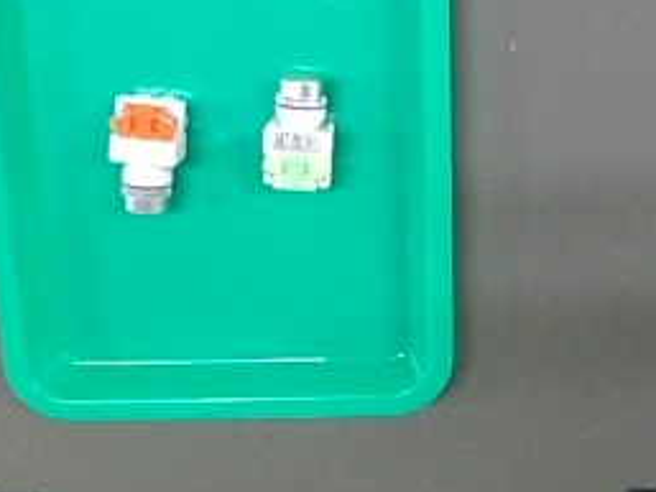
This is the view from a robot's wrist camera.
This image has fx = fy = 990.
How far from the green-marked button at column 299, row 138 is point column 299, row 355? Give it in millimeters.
143mm
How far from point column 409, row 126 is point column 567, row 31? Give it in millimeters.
104mm
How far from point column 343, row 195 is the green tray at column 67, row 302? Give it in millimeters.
180mm
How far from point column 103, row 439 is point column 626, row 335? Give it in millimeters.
332mm
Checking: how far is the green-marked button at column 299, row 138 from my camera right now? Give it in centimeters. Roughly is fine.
54cm
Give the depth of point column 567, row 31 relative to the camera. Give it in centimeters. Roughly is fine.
54cm
